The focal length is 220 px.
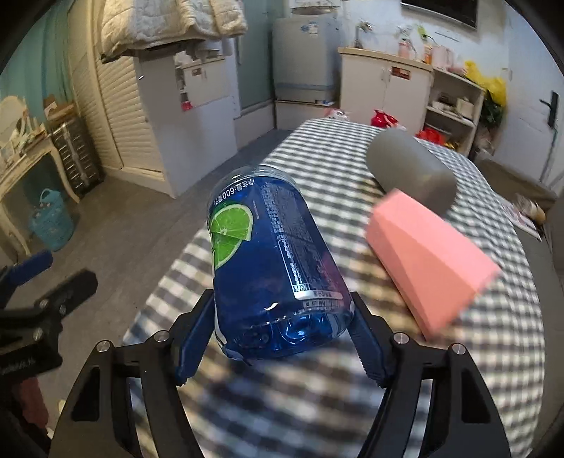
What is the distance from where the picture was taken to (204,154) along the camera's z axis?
3.928 ft

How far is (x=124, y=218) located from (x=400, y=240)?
4.390ft

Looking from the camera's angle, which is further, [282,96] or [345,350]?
[282,96]

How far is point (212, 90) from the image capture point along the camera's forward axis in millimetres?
1035

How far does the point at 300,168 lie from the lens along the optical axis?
0.254 m

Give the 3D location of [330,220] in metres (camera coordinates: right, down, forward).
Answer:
(0.043, -0.015, 0.189)

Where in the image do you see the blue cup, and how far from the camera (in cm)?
(271, 261), 8.4 cm

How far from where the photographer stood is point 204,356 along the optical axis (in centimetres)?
11.1

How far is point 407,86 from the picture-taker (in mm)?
1140

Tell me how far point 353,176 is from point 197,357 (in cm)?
23.8

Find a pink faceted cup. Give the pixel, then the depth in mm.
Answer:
(426, 257), 101 mm

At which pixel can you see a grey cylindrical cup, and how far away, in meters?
(409, 169), 0.160 meters

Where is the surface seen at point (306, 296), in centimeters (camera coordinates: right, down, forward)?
(0.9, 2.2, 7.6)

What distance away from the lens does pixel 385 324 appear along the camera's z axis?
7.9 cm

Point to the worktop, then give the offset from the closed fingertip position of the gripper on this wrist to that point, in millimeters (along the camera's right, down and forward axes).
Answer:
(353,405), offset (38, 56, -42)

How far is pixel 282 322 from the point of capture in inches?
2.94

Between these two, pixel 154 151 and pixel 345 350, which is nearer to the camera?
pixel 345 350

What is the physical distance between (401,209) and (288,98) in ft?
6.143

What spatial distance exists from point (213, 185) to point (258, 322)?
4.002ft

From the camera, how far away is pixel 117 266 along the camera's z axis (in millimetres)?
781

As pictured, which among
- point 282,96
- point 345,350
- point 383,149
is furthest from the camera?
point 282,96
